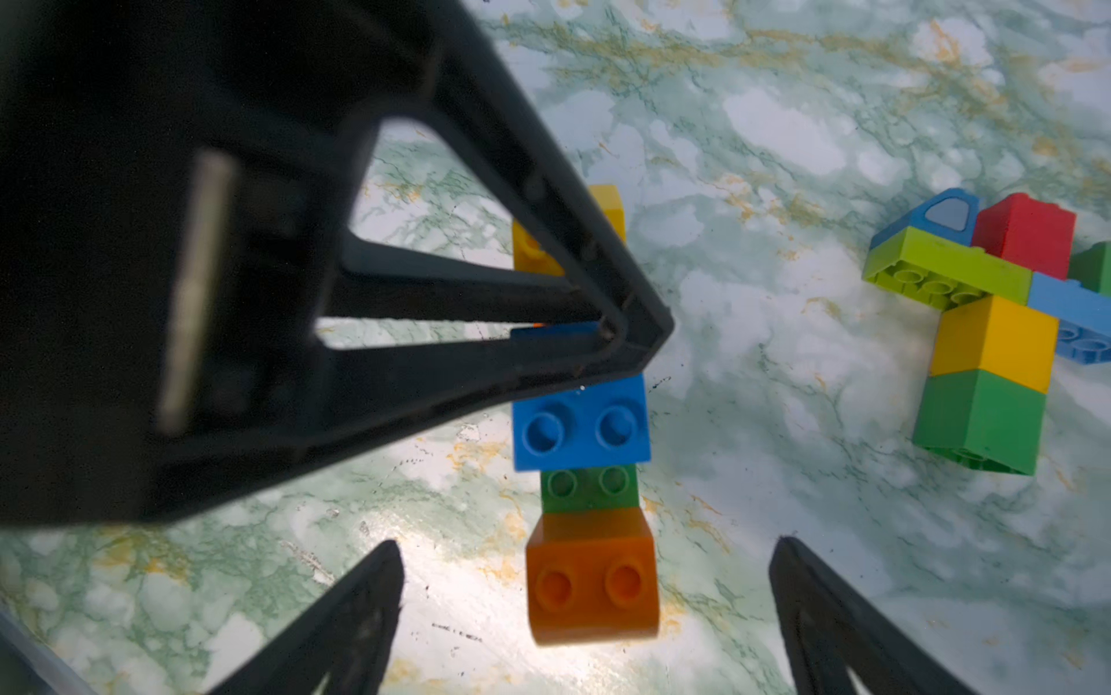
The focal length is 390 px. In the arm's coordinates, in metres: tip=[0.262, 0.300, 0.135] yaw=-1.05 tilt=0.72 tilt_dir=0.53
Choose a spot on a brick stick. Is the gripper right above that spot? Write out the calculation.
Brick stick: pixel (581, 426)
Going straight down, the gripper lands at: (579, 561)
Offset right in the picture: about 0.001 m
Offset up in the picture: about 0.030 m
Picture right, in the arm's axes = (cos(yaw), sin(yaw)) = (cos(-1.05), sin(-1.05)) = (0.498, -0.867)
Picture up, in the arm's axes = (-sin(yaw), cos(yaw)) = (0.867, 0.498)
Move = offset right * picture right + offset up * picture up = 0.001 * (0.498, -0.867) + 0.030 * (0.867, 0.498) = (0.027, 0.014) m
New position = tip + move = (0.262, 0.300) + (0.027, 0.014) = (0.289, 0.314) m
Length of the move = sqrt(0.027^2 + 0.014^2) = 0.030 m
Lined up (within 0.02 m)? 0.030 >= 0.02, so no
